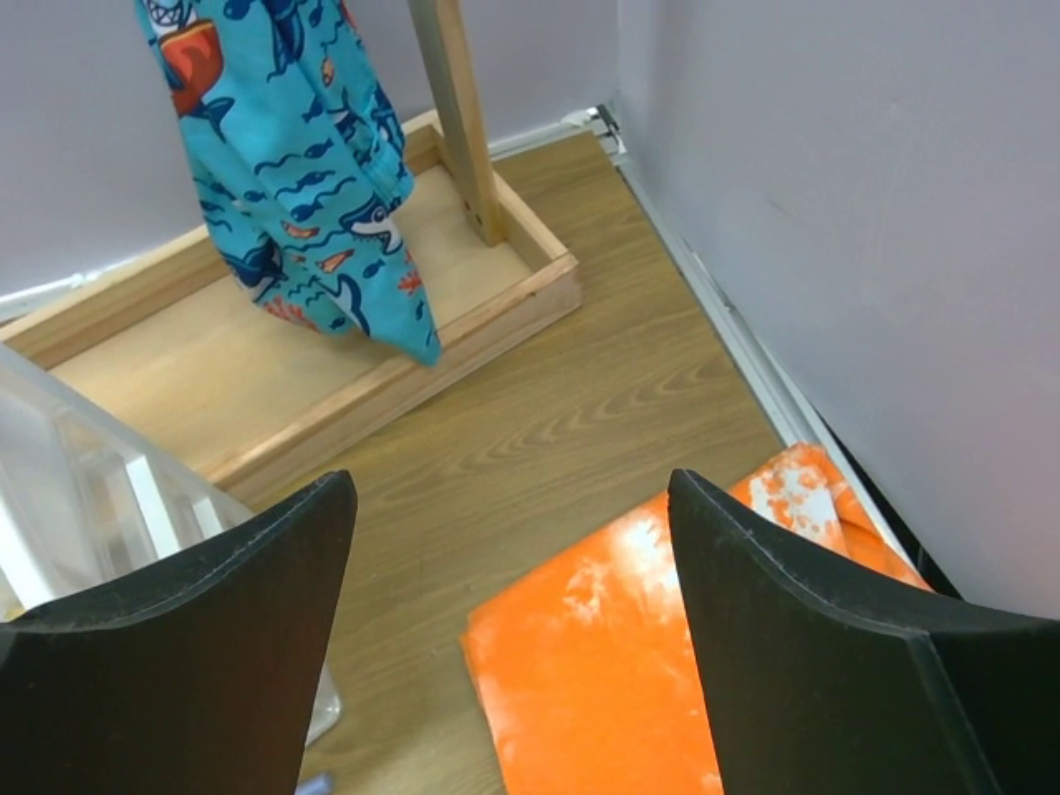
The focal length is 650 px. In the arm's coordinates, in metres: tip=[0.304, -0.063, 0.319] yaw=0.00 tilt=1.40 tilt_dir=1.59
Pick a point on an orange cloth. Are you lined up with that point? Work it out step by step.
Orange cloth: at (580, 655)
Spot straight below the gripper: (571, 663)
Error right in the image: about 0.006 m
Error up in the image: about 0.005 m
Image right, in the arm's axes = (cos(yaw), sin(yaw)) = (cos(0.00), sin(0.00)) = (1.000, 0.000)
Image up, in the arm's axes = (-sin(yaw), cos(yaw)) = (0.000, 1.000)
Move = error right * image right + error up * image up = 0.006 * (1.000, 0.000) + 0.005 * (0.000, 1.000) = (0.006, 0.005) m
New position = tip + move = (0.304, -0.063) + (0.006, 0.005) = (0.310, -0.058) m
Distance to move = sqrt(0.006^2 + 0.005^2) = 0.008 m
Lined up (within 0.02 m)? 0.008 < 0.02, so yes
